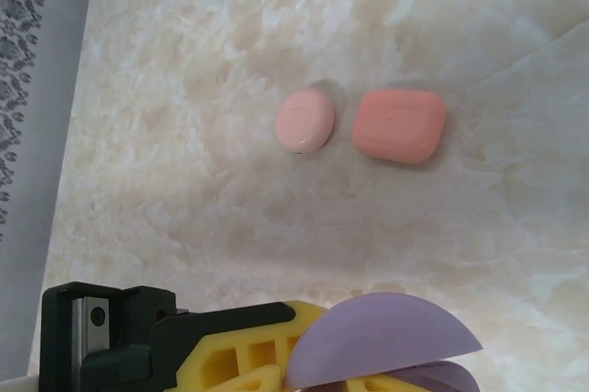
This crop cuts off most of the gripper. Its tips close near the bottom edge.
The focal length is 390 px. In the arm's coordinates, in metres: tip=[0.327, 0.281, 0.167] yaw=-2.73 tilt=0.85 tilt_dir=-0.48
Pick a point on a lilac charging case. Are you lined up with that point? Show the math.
Lilac charging case: pixel (384, 342)
Spot straight below the gripper: (316, 384)
Gap right in the image ≈ 0.019 m
Gap up in the image ≈ 0.010 m
Image right, in the arm's axes = (cos(yaw), sin(yaw)) = (cos(-2.73), sin(-2.73)) = (-0.916, -0.400)
Image up, in the arm's axes = (-sin(yaw), cos(yaw)) = (0.400, -0.916)
Move = gap right × image right + gap up × image up = 0.019 × (-0.916, -0.400) + 0.010 × (0.400, -0.916) = (-0.013, -0.017) m
Target = tip + move = (0.327, 0.281) + (-0.013, -0.017) = (0.314, 0.264) m
Distance to move = √((-0.013)² + (-0.017)²) = 0.021 m
Lined up (within 0.02 m)? 0.021 ≥ 0.02, so no
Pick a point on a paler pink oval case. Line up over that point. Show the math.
Paler pink oval case: pixel (304, 119)
Spot straight below the gripper: (316, 384)
Gap right in the image ≈ -0.102 m
Gap up in the image ≈ 0.155 m
Image right, in the arm's axes = (cos(yaw), sin(yaw)) = (cos(-2.73), sin(-2.73)) = (-0.916, -0.400)
Image up, in the arm's axes = (-sin(yaw), cos(yaw)) = (0.400, -0.916)
Move = gap right × image right + gap up × image up = -0.102 × (-0.916, -0.400) + 0.155 × (0.400, -0.916) = (0.155, -0.101) m
Target = tip + move = (0.327, 0.281) + (0.155, -0.101) = (0.482, 0.180) m
Distance to move = √(0.155² + (-0.101)²) = 0.185 m
Lined up before moving (within 0.02 m)? 0.185 ≥ 0.02, so no
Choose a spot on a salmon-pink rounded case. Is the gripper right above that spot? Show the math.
Salmon-pink rounded case: pixel (400, 126)
Spot straight below the gripper: (316, 384)
Gap right in the image ≈ -0.028 m (measured parallel to the ground, though from here the point appears right of the landing spot)
Gap up in the image ≈ 0.128 m
Image right, in the arm's axes = (cos(yaw), sin(yaw)) = (cos(-2.73), sin(-2.73)) = (-0.916, -0.400)
Image up, in the arm's axes = (-sin(yaw), cos(yaw)) = (0.400, -0.916)
Move = gap right × image right + gap up × image up = -0.028 × (-0.916, -0.400) + 0.128 × (0.400, -0.916) = (0.077, -0.106) m
Target = tip + move = (0.327, 0.281) + (0.077, -0.106) = (0.404, 0.175) m
Distance to move = √(0.077² + (-0.106)²) = 0.131 m
Lined up (within 0.02 m)? 0.131 ≥ 0.02, so no
